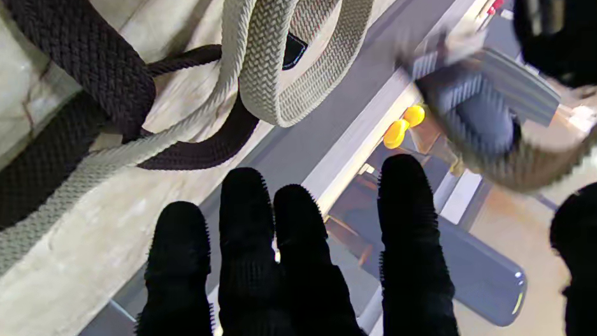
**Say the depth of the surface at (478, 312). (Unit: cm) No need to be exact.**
38 centimetres

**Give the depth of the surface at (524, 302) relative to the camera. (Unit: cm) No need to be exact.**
39 centimetres

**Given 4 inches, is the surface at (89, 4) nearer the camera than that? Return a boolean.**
False

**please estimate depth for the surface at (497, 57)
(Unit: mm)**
597 millimetres

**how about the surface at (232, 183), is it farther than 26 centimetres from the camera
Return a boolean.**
False

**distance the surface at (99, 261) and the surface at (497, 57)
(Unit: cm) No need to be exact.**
66 centimetres

